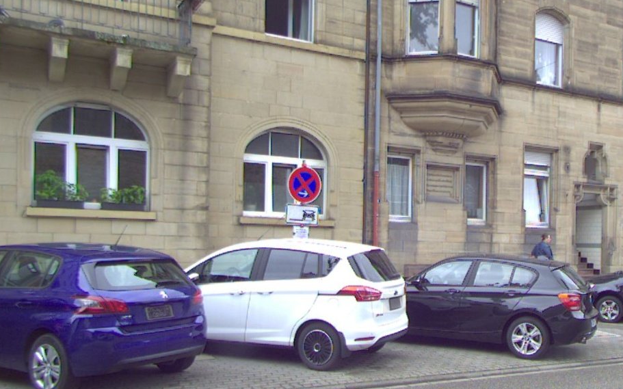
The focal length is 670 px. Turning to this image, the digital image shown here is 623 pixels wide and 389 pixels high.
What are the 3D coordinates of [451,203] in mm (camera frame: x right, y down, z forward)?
(3493, 203, 16550)

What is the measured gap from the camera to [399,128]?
1606cm

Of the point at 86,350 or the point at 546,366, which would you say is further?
the point at 546,366

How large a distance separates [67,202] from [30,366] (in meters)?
5.99

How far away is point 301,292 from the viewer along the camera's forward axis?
8517 mm

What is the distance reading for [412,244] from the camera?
1604cm

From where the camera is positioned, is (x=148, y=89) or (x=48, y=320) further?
(x=148, y=89)

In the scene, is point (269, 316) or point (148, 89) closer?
point (269, 316)

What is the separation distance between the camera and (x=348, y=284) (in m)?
8.21

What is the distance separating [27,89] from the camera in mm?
12435

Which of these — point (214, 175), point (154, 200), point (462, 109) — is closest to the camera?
point (154, 200)

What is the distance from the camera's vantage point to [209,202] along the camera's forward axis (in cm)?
1404

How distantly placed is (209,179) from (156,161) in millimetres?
1207

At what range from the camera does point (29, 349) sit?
715 centimetres

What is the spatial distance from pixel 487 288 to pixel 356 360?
7.84 feet

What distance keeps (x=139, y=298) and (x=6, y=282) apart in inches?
62.0

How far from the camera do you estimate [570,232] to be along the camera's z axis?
2017 centimetres

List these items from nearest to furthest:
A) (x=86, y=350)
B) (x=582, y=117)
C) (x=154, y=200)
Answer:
(x=86, y=350), (x=154, y=200), (x=582, y=117)

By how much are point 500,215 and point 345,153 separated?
4692 mm

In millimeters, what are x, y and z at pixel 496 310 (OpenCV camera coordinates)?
(2710, 1634, 9557)

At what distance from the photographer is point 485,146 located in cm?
1708

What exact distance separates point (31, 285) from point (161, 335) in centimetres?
135

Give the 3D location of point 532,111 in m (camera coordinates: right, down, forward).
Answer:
(5.96, -2.17, 17.79)
